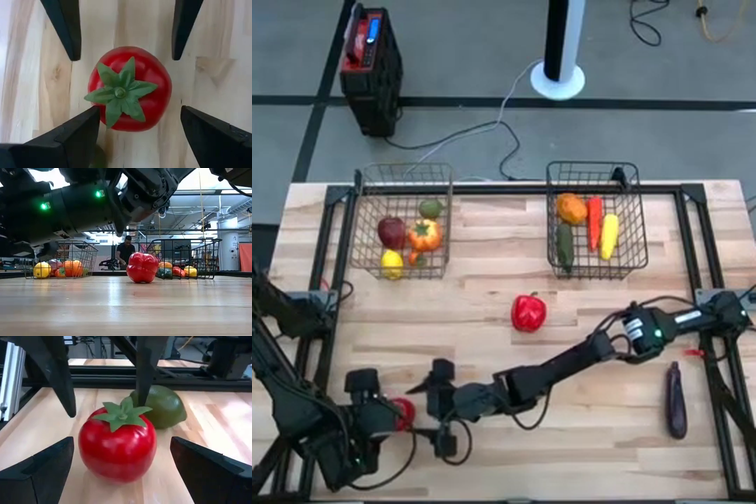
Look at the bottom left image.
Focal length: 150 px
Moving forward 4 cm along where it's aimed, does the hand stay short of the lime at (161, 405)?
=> yep
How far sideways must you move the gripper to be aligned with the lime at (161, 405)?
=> The horizontal offset in the image from the tool tip to the lime at (161, 405) is 4.9 cm to the right.
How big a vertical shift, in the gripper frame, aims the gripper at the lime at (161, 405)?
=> Looking through the wrist camera, the vertical separation between the gripper's forward line and the lime at (161, 405) is 0.7 cm up.
